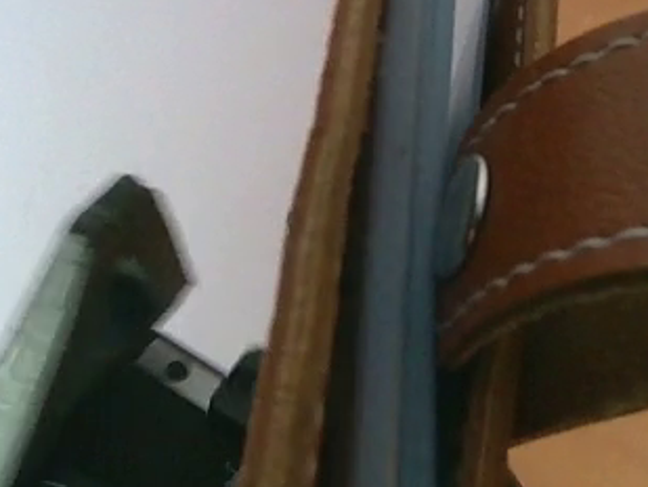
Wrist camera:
### How far off is the point at 108,221 from whoever took this picture?
Roughly 124 mm.

### Give the depth of the point at 152,47 relative to the camera.
Roughly 661 mm.

### Check which of the point at 30,320 and the point at 596,255 is farther from the camera.
The point at 30,320.

### Report the point-to-point distance between the point at 152,47 and the point at 30,320.
Roughly 558 mm.

